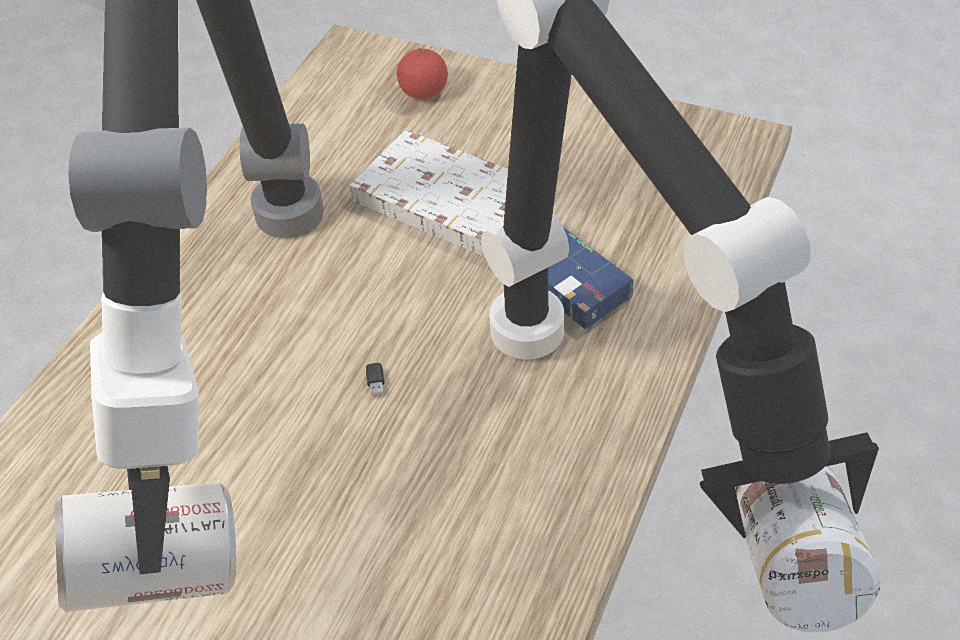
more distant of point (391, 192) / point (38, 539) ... point (391, 192)
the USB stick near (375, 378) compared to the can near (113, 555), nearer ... the can
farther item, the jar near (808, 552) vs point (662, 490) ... point (662, 490)
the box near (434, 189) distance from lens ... 130.2 cm
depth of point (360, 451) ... 110.6 cm
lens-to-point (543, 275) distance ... 110.9 cm
